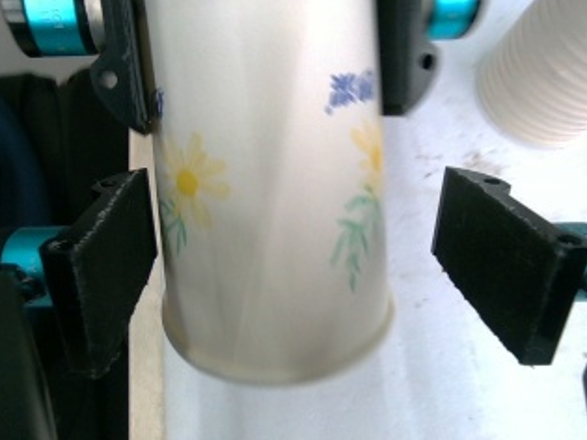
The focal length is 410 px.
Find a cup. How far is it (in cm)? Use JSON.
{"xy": [269, 131], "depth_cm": 7.0}
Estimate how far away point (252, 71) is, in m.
0.07
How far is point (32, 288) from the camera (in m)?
0.08
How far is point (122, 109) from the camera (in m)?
0.10
